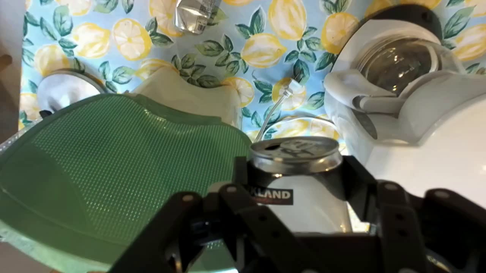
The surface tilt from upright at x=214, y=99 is 8 degrees.
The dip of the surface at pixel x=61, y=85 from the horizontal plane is 2 degrees.
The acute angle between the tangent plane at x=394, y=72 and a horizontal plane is 20 degrees.
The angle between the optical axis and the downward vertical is 32 degrees.
